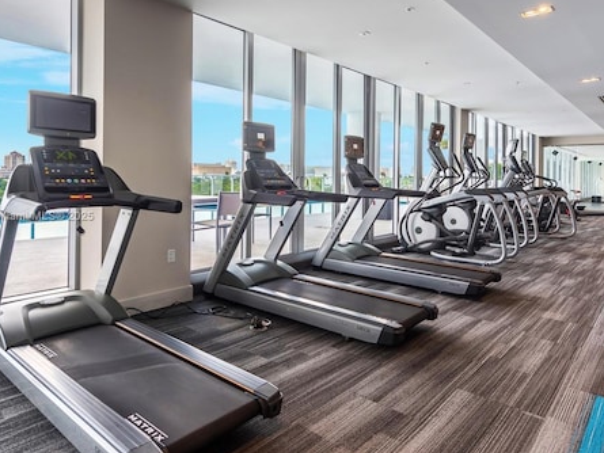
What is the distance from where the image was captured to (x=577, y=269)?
5776 mm

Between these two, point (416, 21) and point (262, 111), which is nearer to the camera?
point (416, 21)

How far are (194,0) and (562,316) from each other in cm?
438

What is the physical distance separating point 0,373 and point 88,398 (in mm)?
1175

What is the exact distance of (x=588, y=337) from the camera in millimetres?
3291

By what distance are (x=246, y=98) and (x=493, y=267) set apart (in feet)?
12.7

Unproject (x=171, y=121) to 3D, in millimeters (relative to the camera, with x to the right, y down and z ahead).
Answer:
(-1209, -998, 4445)

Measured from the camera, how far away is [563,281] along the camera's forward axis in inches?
201

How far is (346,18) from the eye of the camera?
4.60 meters

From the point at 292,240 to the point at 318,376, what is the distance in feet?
11.9

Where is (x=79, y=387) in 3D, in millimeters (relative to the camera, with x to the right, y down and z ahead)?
(-1044, 763, 2320)

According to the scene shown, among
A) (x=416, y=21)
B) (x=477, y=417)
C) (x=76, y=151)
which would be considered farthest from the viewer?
(x=416, y=21)

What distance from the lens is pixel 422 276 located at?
4.87m

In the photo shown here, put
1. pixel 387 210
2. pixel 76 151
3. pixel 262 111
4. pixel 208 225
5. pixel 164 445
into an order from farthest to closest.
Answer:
pixel 387 210, pixel 208 225, pixel 262 111, pixel 76 151, pixel 164 445

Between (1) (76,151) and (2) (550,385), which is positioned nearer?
(2) (550,385)

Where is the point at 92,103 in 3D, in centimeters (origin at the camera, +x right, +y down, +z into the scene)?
(-133, -79, 309)

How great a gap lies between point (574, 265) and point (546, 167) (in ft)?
38.1

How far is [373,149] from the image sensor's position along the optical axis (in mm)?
7642

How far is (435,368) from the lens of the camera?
2.85 metres

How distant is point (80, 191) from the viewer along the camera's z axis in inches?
116

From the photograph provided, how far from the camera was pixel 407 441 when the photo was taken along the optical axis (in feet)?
6.82

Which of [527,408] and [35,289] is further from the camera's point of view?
[35,289]

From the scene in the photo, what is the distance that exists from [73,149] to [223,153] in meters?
2.66
